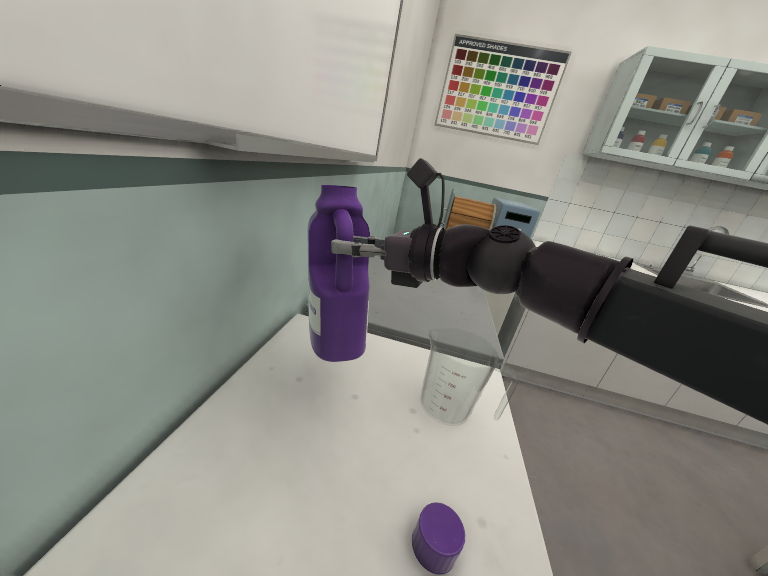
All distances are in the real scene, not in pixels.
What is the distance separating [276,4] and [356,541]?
28.89 inches

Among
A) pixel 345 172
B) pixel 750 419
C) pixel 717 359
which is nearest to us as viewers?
pixel 717 359

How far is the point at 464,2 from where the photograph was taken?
6.013 ft

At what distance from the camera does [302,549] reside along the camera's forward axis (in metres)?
0.343

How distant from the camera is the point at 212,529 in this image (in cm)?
34.4

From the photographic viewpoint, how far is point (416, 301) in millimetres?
1013

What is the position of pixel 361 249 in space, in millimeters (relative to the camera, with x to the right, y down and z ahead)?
(-28, -47, 363)

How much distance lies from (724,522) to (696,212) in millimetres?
1792

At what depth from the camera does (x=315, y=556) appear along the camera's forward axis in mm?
339

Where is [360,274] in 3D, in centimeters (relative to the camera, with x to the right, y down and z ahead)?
(-3.6, -2.1, 45.1)

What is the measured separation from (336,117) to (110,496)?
80.2 centimetres

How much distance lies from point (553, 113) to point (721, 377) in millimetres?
2304

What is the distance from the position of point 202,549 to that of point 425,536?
0.817 ft

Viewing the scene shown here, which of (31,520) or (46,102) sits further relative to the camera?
(31,520)

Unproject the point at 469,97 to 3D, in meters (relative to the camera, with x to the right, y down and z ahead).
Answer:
(0.577, -1.287, 1.998)

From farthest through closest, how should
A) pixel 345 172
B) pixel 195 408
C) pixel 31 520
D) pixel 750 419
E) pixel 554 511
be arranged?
1. pixel 750 419
2. pixel 554 511
3. pixel 345 172
4. pixel 195 408
5. pixel 31 520

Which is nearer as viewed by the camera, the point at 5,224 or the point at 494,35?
the point at 5,224

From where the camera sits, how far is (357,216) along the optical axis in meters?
0.436

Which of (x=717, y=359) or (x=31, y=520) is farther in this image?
(x=31, y=520)

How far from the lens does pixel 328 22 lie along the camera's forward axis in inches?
23.00

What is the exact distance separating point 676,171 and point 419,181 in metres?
2.460

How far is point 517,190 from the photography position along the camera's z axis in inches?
84.85

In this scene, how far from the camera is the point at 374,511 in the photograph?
0.394 m
